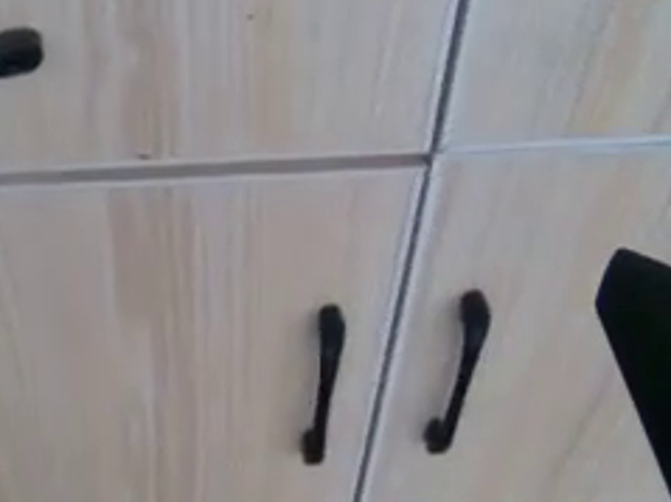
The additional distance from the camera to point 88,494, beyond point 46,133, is twenty-two centimetres.
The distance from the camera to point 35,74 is thirty-five centimetres.
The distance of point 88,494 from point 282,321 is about twenty-one centimetres.
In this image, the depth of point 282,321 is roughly fifty centimetres.
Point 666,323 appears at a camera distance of twelve centimetres.
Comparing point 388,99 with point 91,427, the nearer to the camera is point 388,99.
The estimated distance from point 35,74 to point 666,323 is twenty-nine centimetres.
